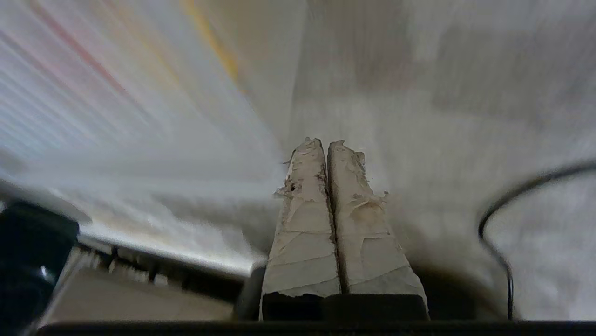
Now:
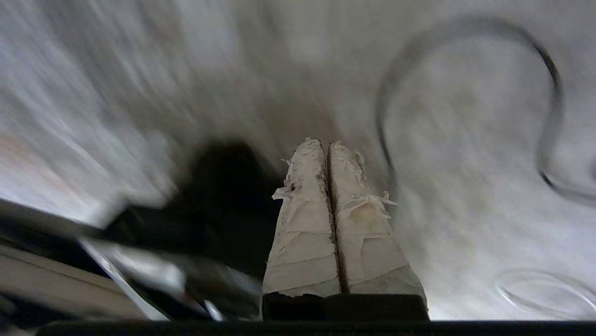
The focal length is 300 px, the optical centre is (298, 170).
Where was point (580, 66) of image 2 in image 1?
out of view
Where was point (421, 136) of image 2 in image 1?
[550, 257]
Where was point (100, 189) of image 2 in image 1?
[196, 256]
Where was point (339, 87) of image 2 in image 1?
[417, 217]
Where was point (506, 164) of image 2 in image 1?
out of view
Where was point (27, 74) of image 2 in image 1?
[106, 200]
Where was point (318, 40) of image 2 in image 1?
[376, 185]
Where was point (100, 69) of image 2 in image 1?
[157, 199]
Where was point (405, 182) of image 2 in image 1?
[529, 284]
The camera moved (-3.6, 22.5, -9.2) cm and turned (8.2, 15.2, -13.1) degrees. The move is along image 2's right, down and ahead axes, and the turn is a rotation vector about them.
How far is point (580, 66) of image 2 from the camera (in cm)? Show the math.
Same point in image 1: out of view, so can't triangulate
Depth ≈ 30.6 cm
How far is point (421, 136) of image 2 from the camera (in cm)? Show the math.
Same point in image 1: (550, 257)
Lens distortion: small
Without the rotation = (550, 257) rotated by (-8.2, -15.2, 13.1) degrees = (421, 330)
Parallax in y = 330 − 136 = 194 px
Pixels from centre = 330 − 170 = 160 px
Depth = (focal length × move down − pixels from centre × move ahead) ÷ parallax = (300 × 22.5 − 160 × (-9.2)) ÷ 194 = (6750 − (-1472)) ÷ 194 = 8222 ÷ 194 = 42.4 cm
